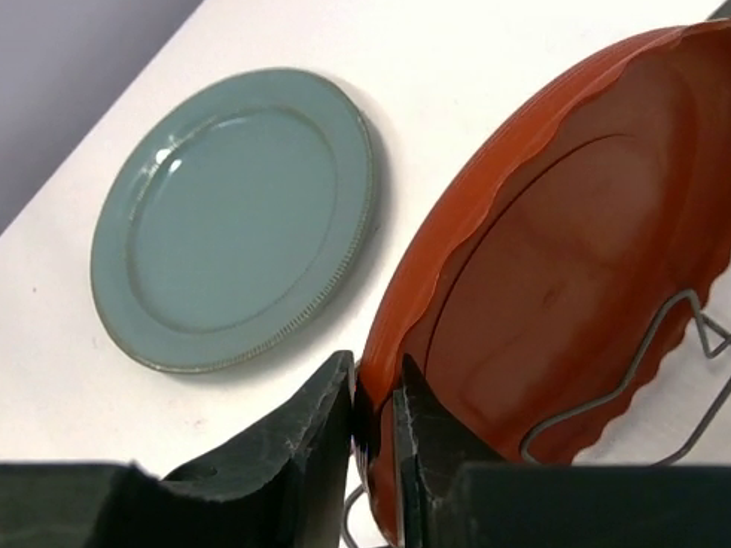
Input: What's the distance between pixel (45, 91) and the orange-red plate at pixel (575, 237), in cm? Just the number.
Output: 52
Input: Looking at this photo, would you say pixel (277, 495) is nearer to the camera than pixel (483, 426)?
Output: Yes
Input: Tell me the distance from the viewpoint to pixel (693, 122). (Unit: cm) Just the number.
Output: 17
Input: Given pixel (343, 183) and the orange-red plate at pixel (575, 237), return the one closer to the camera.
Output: orange-red plate at pixel (575, 237)
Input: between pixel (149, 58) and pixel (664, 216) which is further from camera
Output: pixel (149, 58)
